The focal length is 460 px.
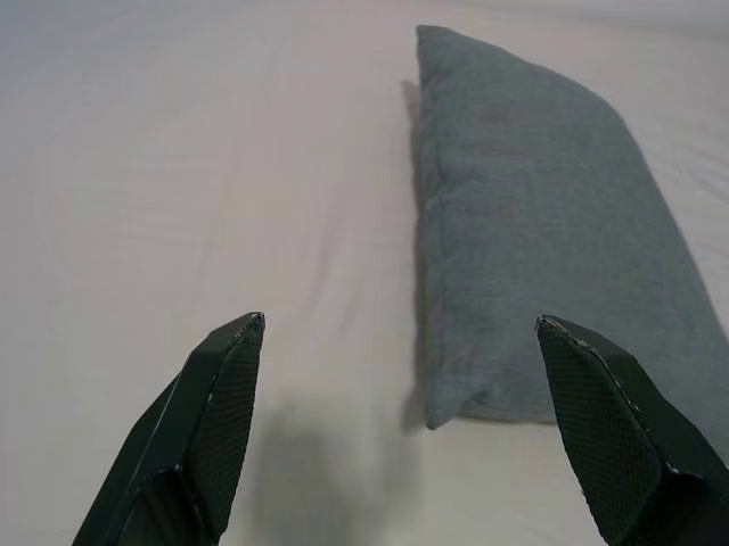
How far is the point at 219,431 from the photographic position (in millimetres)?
80

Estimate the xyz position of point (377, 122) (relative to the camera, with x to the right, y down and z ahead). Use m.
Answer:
(0.015, -0.164, 0.527)

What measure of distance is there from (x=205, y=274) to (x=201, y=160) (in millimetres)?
150

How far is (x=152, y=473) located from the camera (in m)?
0.065

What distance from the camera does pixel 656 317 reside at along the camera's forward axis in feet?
0.937

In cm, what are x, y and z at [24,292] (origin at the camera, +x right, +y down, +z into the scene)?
(-26.9, 2.1, 36.5)

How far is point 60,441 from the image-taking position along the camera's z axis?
29.6 cm

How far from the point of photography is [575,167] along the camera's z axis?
1.131 feet

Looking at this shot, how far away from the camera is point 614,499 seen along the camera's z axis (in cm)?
7.9

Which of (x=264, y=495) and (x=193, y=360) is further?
(x=264, y=495)

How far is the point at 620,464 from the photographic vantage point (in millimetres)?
77

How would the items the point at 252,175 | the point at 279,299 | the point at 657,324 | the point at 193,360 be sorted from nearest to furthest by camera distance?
the point at 193,360, the point at 657,324, the point at 279,299, the point at 252,175

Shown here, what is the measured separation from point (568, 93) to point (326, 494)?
1.277 feet

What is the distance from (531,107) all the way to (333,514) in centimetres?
34.2

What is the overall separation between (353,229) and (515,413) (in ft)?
0.712

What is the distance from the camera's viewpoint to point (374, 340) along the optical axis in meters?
0.355

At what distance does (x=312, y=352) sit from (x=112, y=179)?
277 mm

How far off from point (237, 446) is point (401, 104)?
20.49 inches

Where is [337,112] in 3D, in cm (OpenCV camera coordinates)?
(-3.0, -17.9, 53.7)

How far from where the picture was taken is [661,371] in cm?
26.9

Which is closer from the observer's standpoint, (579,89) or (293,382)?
(293,382)

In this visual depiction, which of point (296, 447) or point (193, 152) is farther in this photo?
point (193, 152)

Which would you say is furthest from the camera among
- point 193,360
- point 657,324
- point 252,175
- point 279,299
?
point 252,175
